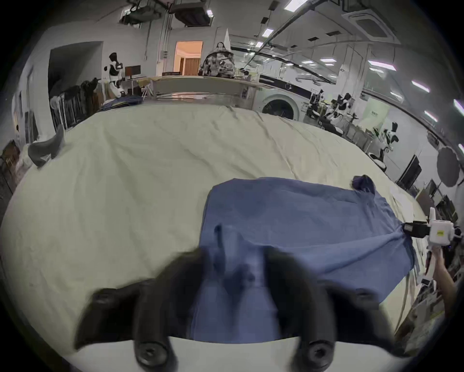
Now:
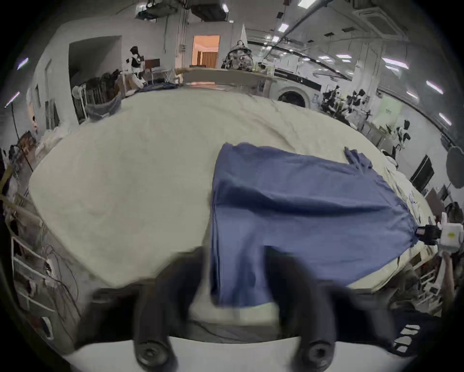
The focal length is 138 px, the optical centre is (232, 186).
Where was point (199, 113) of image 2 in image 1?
[142, 159]
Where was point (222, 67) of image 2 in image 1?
[200, 73]
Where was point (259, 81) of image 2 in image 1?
[242, 88]
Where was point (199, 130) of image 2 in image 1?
[131, 212]
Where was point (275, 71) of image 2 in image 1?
[260, 77]
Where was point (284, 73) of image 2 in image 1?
[269, 79]
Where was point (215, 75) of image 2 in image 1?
[191, 84]
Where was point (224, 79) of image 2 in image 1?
[202, 88]
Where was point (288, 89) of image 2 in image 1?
[275, 98]
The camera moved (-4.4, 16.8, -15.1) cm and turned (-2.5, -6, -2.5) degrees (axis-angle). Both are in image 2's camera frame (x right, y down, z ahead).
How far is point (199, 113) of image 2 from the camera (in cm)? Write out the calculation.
In image 1: (142, 159)
Lens distortion: too large to triangulate
Estimated depth ≈ 40.6 cm
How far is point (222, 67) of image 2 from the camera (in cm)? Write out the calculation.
In image 1: (200, 73)
Lens distortion: too large to triangulate
Estimated depth ≈ 102.9 cm
